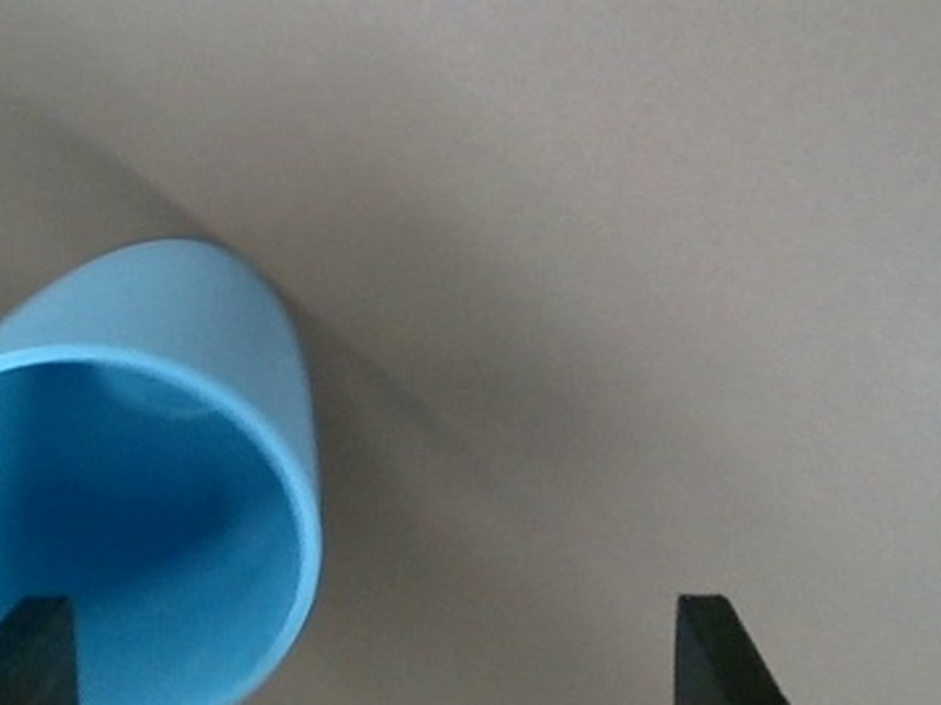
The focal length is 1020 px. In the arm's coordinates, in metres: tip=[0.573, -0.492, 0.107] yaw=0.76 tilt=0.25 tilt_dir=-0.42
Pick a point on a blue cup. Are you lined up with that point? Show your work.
Blue cup: pixel (109, 456)
Spot straight below the gripper: (361, 339)
Gap right in the image ≈ -0.066 m
Gap up in the image ≈ -0.023 m
Image right, in the arm's axes = (cos(yaw), sin(yaw)) = (cos(0.76), sin(0.76)) = (0.725, 0.689)
Image up, in the arm's axes = (-sin(yaw), cos(yaw)) = (-0.689, 0.725)
Move = gap right * image right + gap up * image up = -0.066 * (0.725, 0.689) + (-0.023) * (-0.689, 0.725) = (-0.032, -0.062) m
Goal = tip + move = (0.573, -0.492) + (-0.032, -0.062) = (0.541, -0.554) m
Distance to move = sqrt((-0.032)^2 + (-0.062)^2) = 0.070 m
Lined up (within 0.02 m)? 0.070 >= 0.02, so no
